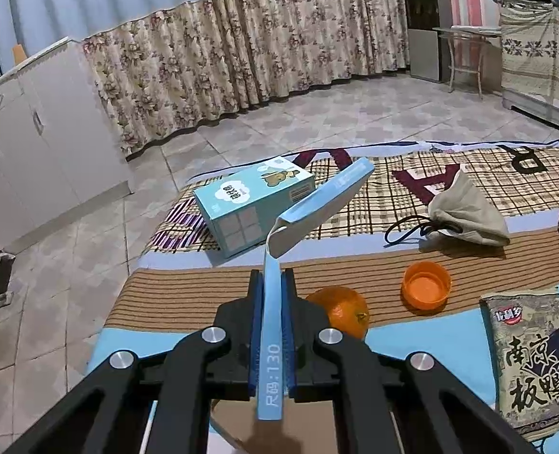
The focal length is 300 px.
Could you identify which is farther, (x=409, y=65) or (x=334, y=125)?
(x=409, y=65)

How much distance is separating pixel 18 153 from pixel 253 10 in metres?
1.828

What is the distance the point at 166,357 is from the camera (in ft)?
0.217

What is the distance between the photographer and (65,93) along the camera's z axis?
1.032m

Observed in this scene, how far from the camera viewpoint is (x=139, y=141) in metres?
1.879

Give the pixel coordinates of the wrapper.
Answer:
[530,357]

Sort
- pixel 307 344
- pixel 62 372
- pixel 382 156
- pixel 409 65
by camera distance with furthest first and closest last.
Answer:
pixel 409 65
pixel 62 372
pixel 382 156
pixel 307 344

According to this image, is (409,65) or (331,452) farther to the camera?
(409,65)

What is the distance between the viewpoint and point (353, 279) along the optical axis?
0.764 feet

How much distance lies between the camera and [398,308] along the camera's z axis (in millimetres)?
202

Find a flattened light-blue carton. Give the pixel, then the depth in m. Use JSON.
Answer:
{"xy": [322, 200], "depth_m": 0.137}

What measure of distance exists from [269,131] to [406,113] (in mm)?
908

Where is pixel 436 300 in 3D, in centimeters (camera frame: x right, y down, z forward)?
(11.7, 5.6, 19.5)

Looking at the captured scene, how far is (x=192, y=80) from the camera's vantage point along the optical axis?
185.8 centimetres

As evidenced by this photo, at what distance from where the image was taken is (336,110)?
1.890 m

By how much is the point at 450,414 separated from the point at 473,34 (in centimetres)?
273.1

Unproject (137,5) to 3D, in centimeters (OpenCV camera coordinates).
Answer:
(-93.9, -145.2, 137.4)

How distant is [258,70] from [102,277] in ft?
5.989

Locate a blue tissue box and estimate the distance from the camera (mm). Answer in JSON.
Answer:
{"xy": [252, 202], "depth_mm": 262}

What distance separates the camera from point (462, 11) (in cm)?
175.6
